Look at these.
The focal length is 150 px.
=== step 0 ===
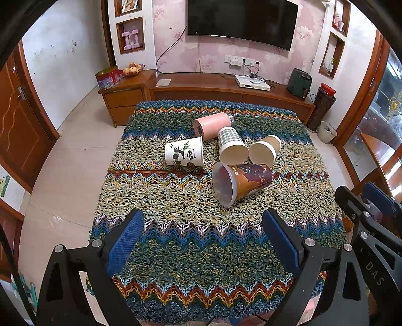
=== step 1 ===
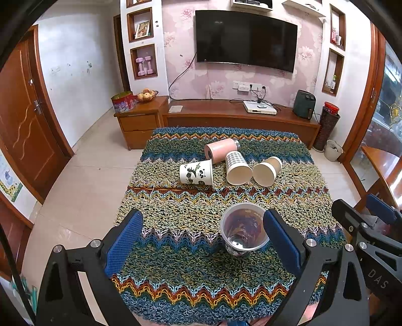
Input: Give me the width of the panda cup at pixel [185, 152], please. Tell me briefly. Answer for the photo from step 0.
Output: My estimate is 6.0 centimeters.
